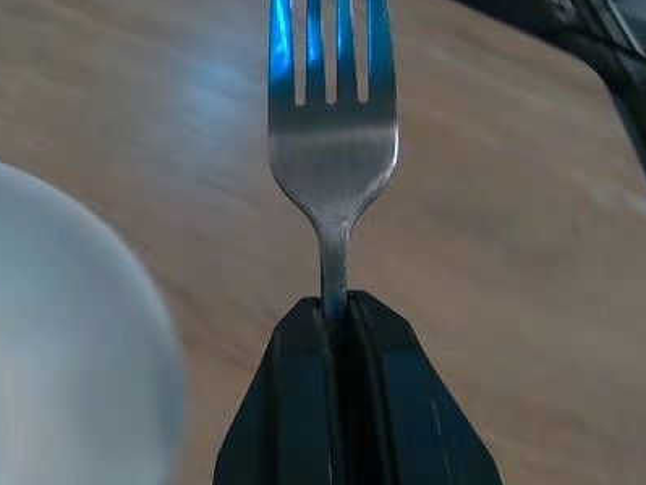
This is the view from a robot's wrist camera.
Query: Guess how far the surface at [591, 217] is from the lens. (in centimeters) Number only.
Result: 41.7
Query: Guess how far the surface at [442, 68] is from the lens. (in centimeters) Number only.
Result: 47.2
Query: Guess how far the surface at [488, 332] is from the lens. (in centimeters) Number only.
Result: 30.2
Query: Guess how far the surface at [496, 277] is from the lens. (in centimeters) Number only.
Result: 33.3
